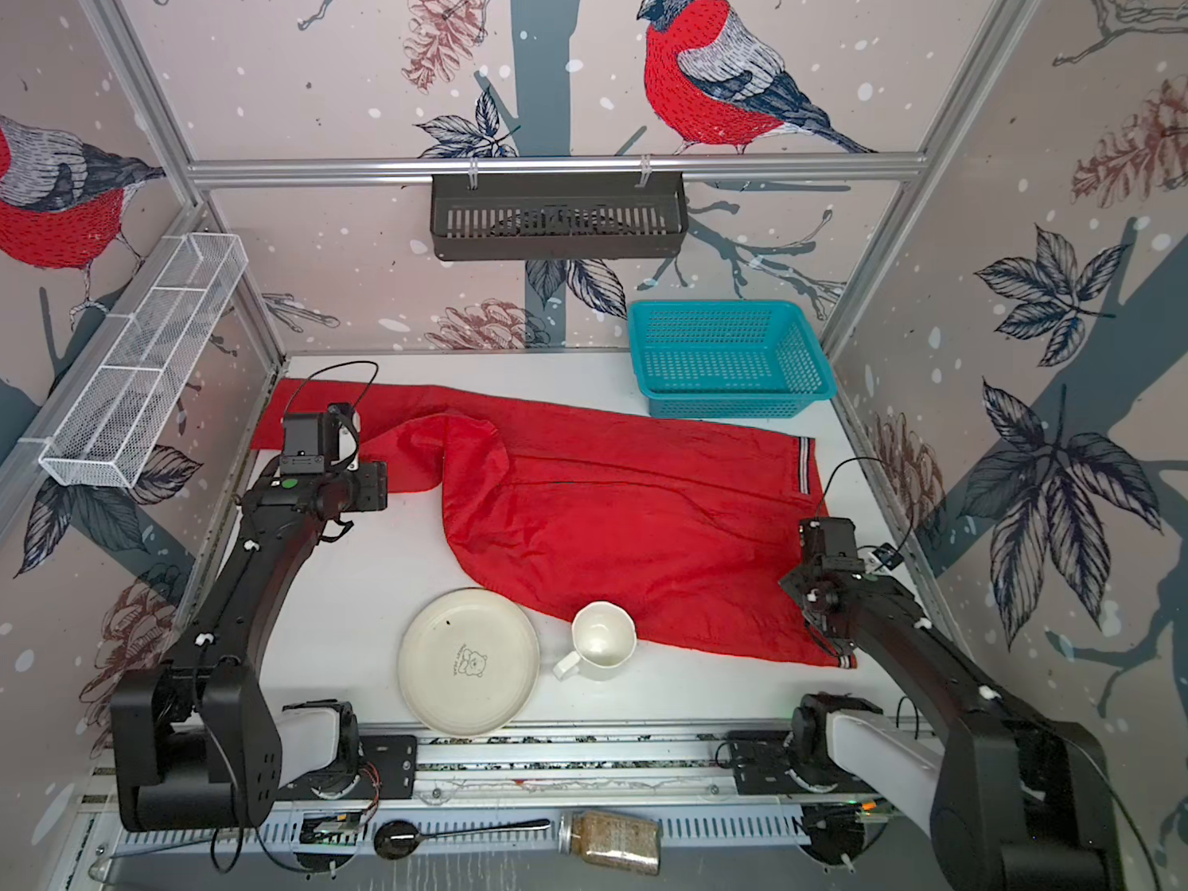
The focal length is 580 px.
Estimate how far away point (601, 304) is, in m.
1.224
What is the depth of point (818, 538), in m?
0.720
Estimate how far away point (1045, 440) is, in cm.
73.0
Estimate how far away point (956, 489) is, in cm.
89.2
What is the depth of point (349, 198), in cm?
104.5
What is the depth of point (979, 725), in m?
0.422
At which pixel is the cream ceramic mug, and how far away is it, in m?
(605, 634), 0.817 m
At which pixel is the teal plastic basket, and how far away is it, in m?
(730, 357), 1.240 m
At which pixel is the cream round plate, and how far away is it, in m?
(469, 663), 0.832 m
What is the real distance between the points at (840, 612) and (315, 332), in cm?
108.7
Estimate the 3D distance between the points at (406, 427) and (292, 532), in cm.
37.4
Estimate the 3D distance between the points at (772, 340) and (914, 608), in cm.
73.2
